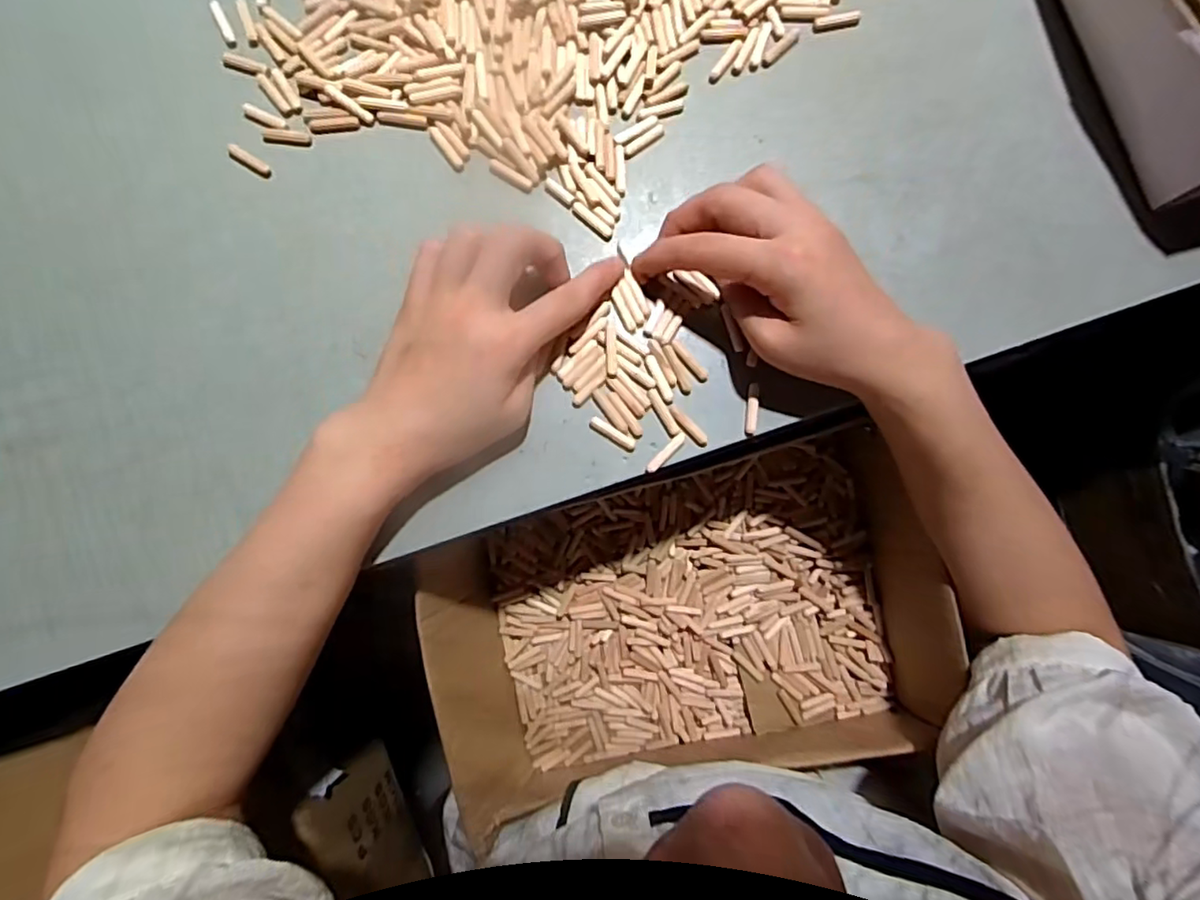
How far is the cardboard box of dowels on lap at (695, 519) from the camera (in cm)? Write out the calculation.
Edges: (431, 694), (946, 570)
Actual size ~ 40.1 cm
Apparent size = sqrt((946 - 431)**2 + (694 - 570)**2) = 530 px
Focal length ~ 610 px
Distance = focal length * actual size / apparent size = 610 * 40.1 / 530 = 46.2 cm
